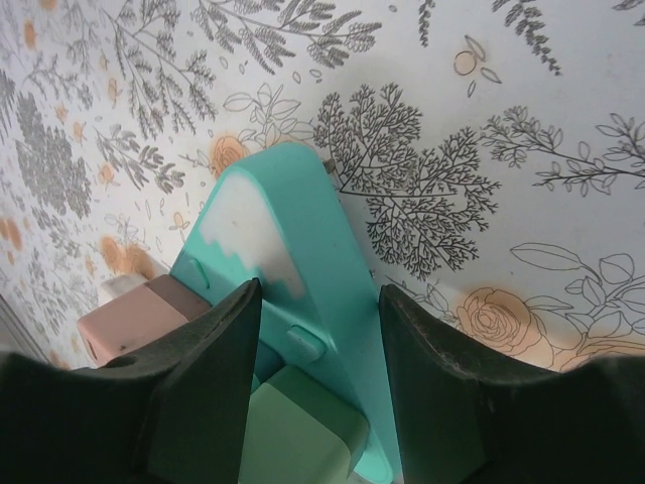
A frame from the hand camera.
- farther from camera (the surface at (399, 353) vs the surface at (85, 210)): The surface at (85, 210).
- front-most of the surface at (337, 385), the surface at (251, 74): The surface at (337, 385).
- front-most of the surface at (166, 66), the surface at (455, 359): The surface at (455, 359).
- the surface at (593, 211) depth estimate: 12 centimetres.
